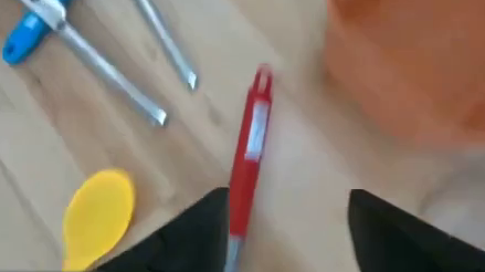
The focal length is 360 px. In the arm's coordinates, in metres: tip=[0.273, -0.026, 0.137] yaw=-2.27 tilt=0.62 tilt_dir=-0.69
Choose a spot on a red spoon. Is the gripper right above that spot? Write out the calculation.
Red spoon: pixel (242, 180)
Where the gripper would land: (272, 223)
Error right in the picture ~ -0.021 m
Error up in the picture ~ 0.028 m
Picture right, in the arm's axes = (cos(yaw), sin(yaw)) = (cos(-2.27), sin(-2.27)) = (-0.644, -0.765)
Picture up, in the arm's axes = (-sin(yaw), cos(yaw)) = (0.765, -0.644)
Move = error right * picture right + error up * picture up = -0.021 * (-0.644, -0.765) + 0.028 * (0.765, -0.644) = (0.035, -0.002) m
Goal = tip + move = (0.273, -0.026) + (0.035, -0.002) = (0.308, -0.028) m
Distance to move = sqrt(0.035**2 + (-0.002)**2) = 0.035 m
Lined up (within 0.02 m)? 0.035 >= 0.02, so no
